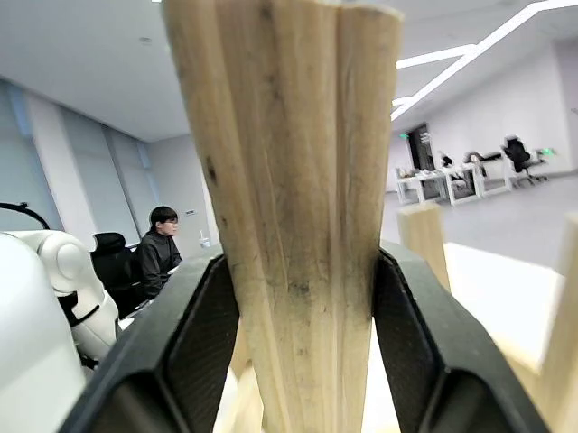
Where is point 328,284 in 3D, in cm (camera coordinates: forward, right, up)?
(7.8, 0.8, -1.6)

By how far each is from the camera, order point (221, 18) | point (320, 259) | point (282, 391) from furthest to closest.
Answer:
1. point (282, 391)
2. point (320, 259)
3. point (221, 18)

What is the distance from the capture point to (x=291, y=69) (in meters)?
0.057

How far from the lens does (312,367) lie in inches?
3.78

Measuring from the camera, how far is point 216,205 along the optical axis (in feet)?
0.223

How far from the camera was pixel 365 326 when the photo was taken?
90 mm

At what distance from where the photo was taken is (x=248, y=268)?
0.250ft

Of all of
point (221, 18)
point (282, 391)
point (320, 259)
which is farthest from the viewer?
point (282, 391)

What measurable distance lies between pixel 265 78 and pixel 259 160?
0.017 metres

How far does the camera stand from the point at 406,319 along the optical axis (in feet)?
0.202

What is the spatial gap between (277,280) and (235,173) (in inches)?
1.25

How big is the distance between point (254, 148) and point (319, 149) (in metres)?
0.015

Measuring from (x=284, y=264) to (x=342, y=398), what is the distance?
0.067 m

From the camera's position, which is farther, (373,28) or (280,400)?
(280,400)

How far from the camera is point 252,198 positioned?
6.7 cm

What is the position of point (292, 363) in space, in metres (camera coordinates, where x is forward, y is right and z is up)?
(0.095, -0.003, -0.046)

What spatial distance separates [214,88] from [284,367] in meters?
0.089

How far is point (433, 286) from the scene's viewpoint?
65mm

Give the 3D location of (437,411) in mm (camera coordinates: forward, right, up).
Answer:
(53, 27, -35)

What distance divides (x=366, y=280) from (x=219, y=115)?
0.058 metres

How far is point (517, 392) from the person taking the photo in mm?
44

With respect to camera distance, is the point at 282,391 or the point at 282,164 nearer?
the point at 282,164

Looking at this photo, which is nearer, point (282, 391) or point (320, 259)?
point (320, 259)
